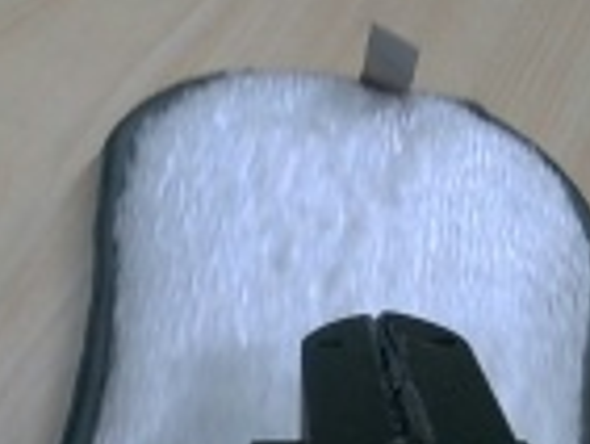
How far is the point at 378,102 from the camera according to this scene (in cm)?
19.9

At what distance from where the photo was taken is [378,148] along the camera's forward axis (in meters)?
0.19

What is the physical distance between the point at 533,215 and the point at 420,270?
0.03 meters

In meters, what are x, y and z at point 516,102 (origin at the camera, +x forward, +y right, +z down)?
(0.216, 0.052, -0.027)

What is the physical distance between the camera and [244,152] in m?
0.18

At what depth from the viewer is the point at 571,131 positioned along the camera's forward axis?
21.3 cm

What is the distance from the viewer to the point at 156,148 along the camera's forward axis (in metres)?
0.18

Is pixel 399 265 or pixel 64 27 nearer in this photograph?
pixel 399 265

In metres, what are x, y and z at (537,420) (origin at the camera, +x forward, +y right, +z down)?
(0.160, 0.044, 0.036)

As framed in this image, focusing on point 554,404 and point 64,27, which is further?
point 64,27

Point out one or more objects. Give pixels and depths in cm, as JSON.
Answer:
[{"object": "small grey tag", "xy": [387, 56], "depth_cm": 20.4}]

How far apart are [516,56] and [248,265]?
0.10 metres

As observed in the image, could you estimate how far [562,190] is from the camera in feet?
0.64

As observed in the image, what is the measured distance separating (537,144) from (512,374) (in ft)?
0.20

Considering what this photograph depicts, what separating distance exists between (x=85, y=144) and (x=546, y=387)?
0.10m

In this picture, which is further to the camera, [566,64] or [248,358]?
[566,64]

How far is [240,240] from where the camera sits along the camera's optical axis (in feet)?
0.56

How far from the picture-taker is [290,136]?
0.620 feet
